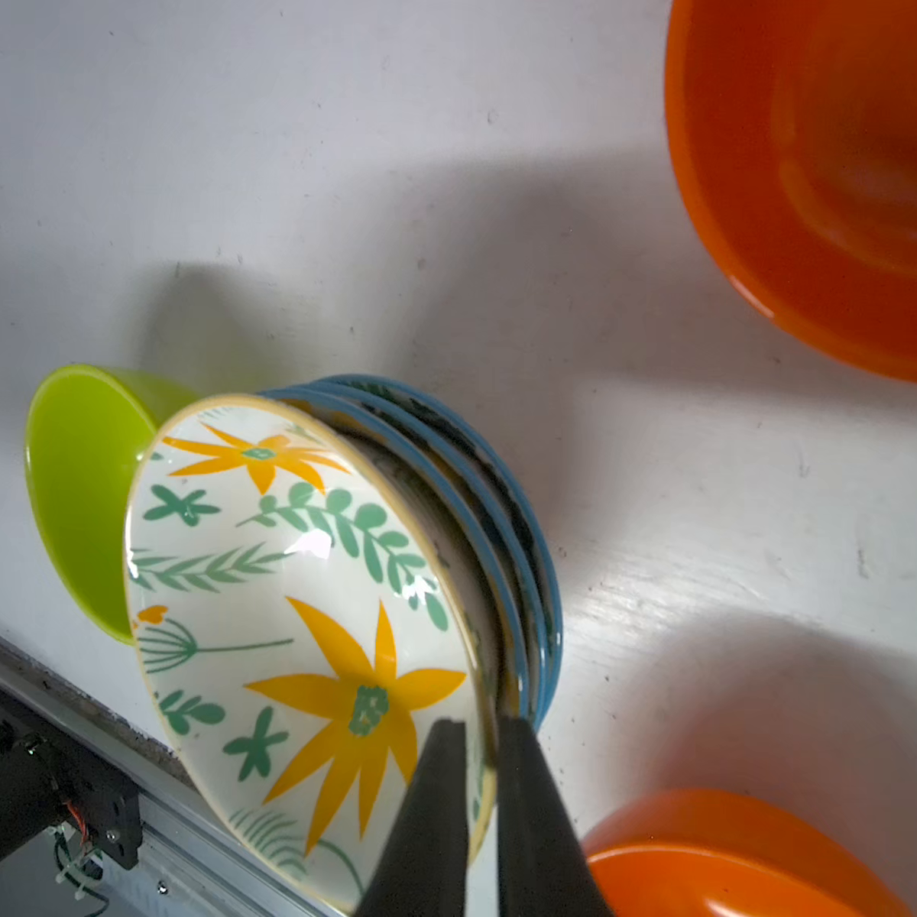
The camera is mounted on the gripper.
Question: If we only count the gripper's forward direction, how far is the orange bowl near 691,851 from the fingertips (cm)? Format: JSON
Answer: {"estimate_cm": 1.0}

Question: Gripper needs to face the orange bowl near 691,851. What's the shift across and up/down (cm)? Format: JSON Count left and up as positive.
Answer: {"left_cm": -5.3, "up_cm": -5.0}

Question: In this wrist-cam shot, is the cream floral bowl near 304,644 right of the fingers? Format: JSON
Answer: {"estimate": false}

